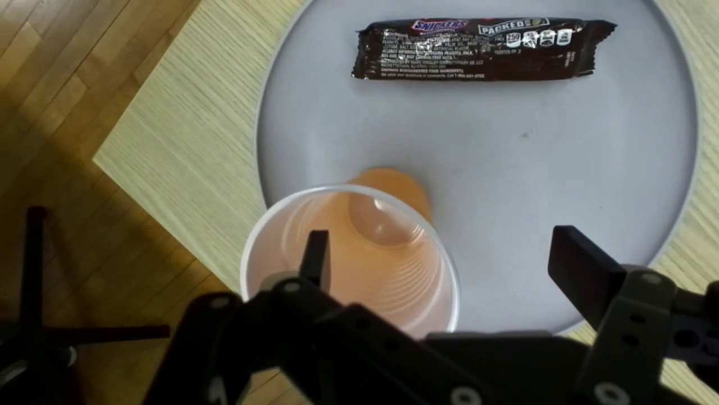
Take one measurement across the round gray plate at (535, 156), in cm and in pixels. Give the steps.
True size ≈ 27.1 cm
Opposite edges: (258, 165), (695, 165)
Apparent size = 695 - 258 = 437 px
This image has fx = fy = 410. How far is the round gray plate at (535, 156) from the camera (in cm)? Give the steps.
Depth = focal length × true size / apparent size = 410 × 27.1 / 437 = 25.4 cm
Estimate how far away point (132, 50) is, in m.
1.182
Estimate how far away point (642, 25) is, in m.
0.229
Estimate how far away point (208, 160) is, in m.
0.301
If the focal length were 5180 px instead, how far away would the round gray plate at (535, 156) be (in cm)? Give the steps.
Depth = focal length × true size / apparent size = 5180 × 27.1 / 437 = 321.2 cm
